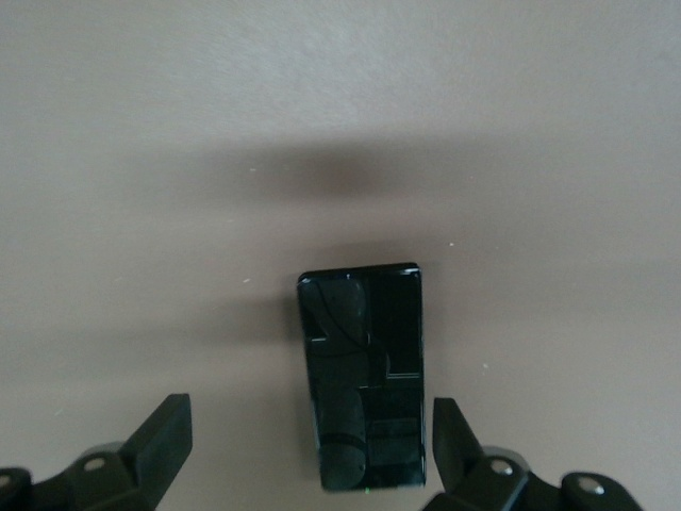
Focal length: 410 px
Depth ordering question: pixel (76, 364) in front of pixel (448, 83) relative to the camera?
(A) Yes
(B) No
B
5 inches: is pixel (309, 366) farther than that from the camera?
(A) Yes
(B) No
A
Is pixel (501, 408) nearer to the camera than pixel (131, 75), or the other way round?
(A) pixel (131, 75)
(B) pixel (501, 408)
A
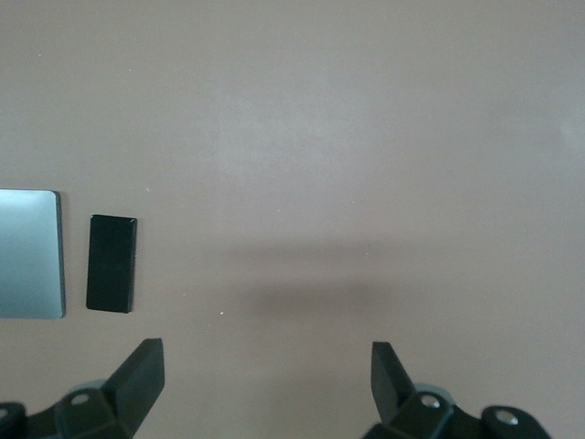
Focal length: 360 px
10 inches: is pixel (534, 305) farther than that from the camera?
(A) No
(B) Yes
B
